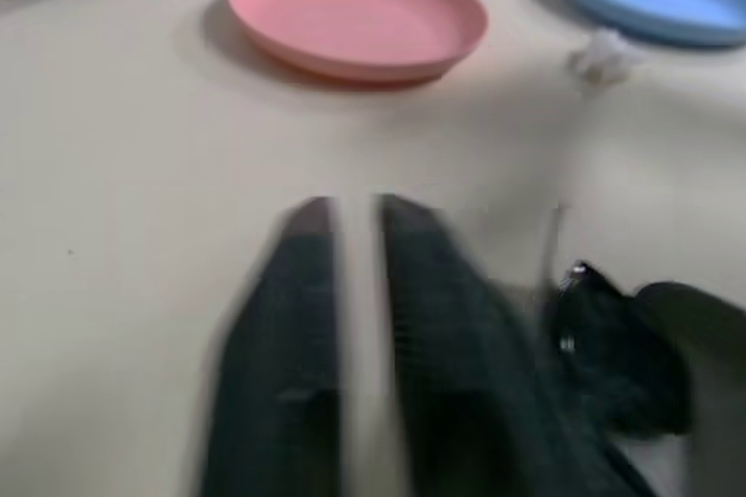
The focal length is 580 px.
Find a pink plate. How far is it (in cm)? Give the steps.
Location: (357, 16)
Endpoints: (229, 1), (484, 32)
Size in pixels = sqrt((484 - 229)**2 + (32 - 1)**2) = 257 px
Physical size ~ 17.9 cm
Distance from the camera = focal length * physical size / size in pixels = 580 * 17.9 / 257 = 40.4 cm
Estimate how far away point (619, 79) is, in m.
0.40
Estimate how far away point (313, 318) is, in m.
0.07
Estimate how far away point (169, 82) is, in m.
0.35
